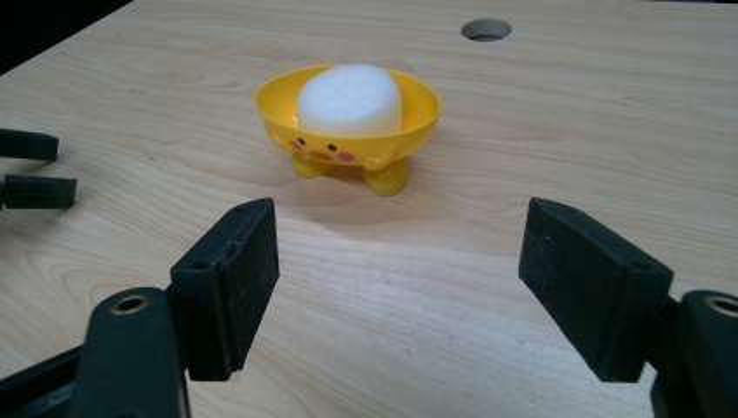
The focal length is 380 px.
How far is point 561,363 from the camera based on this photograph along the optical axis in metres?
0.176

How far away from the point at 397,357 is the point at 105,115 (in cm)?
37.5

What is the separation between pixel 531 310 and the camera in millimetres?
194

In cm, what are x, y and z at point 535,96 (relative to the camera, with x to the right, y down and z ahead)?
(13.5, -9.0, 30.4)

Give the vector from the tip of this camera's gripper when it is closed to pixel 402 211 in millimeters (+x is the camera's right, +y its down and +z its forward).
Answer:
(14, -5, 133)

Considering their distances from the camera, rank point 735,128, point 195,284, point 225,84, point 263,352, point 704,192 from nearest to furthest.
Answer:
point 195,284 → point 263,352 → point 704,192 → point 735,128 → point 225,84

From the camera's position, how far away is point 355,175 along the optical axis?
0.273m

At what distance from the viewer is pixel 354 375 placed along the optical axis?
185 millimetres

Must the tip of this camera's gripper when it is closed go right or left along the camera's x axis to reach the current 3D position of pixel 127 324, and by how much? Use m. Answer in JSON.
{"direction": "left", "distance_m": 0.047}

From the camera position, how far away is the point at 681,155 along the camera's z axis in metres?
0.246

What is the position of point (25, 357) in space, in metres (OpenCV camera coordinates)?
(-0.196, 0.085, 0.215)

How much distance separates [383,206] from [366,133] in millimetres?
53

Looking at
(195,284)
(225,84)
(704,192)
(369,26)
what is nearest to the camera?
(195,284)

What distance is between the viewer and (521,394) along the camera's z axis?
0.170 meters

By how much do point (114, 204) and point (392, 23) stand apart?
328 mm

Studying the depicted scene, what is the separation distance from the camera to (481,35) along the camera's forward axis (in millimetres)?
410

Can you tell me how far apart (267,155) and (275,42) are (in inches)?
7.66

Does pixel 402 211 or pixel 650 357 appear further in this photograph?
pixel 402 211

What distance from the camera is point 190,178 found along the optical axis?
295mm

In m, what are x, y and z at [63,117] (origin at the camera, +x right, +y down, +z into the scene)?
(-0.313, -0.094, 0.385)

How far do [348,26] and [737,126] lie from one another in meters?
0.355

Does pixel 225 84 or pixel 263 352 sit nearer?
pixel 263 352

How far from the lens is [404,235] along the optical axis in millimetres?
234

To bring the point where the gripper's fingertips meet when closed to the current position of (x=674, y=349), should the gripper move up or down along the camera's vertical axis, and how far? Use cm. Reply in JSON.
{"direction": "down", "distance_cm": 1.7}

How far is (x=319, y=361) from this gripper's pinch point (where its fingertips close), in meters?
0.112

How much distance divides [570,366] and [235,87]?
1.176 feet

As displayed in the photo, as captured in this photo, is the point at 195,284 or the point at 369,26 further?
the point at 369,26
